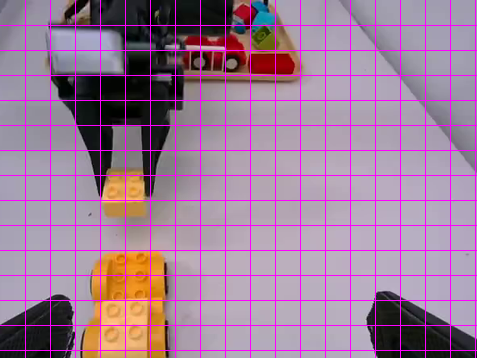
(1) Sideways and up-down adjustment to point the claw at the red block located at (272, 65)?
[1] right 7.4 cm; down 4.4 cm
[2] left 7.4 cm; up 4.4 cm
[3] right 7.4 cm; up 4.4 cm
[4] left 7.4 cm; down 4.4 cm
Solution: 3
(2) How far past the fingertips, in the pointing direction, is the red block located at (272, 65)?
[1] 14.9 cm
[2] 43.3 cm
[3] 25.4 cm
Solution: 2
